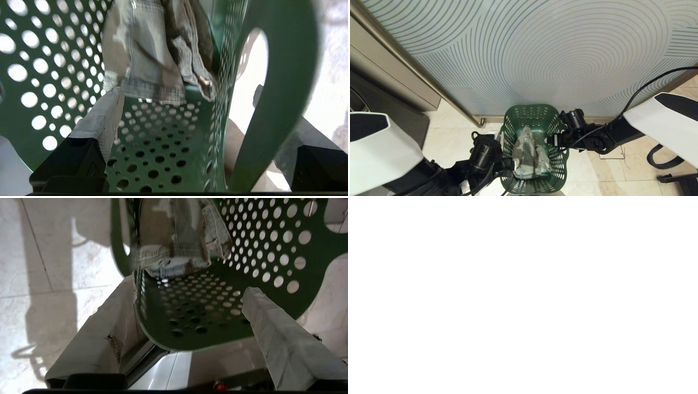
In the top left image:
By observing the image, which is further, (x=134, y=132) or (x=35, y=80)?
(x=134, y=132)

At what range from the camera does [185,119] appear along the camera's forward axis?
402mm

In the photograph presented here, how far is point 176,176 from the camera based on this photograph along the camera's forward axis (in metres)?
0.294

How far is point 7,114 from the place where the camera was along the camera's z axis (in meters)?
0.229

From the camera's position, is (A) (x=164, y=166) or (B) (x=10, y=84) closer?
(B) (x=10, y=84)

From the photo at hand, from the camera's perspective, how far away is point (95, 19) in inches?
12.71

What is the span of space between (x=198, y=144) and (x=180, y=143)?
37mm

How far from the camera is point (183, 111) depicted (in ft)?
1.366

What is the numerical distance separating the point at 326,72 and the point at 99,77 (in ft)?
1.551

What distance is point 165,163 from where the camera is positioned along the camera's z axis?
1.033 feet

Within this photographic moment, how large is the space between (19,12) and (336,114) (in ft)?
1.986

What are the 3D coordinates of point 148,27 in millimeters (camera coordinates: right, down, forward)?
(-46, -123, 303)

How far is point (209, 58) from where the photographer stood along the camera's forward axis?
387mm

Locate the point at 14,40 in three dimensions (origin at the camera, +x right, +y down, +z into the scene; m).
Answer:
(-0.203, -0.073, 0.219)

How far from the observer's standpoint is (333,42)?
13.17 inches

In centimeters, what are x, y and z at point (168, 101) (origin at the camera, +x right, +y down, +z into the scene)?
(-1.4, 0.5, 34.7)

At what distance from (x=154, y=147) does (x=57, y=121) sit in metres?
0.176

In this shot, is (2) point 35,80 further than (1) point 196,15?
No

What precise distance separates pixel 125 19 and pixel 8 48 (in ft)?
0.551

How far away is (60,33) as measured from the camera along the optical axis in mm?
270
